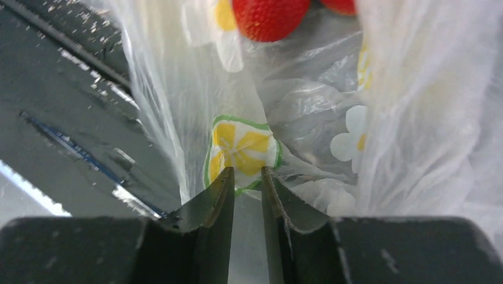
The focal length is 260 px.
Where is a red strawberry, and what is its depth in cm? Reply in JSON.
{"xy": [269, 14], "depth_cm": 12.9}
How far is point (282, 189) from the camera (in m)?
0.106
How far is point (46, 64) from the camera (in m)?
0.185
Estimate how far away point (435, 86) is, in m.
0.130
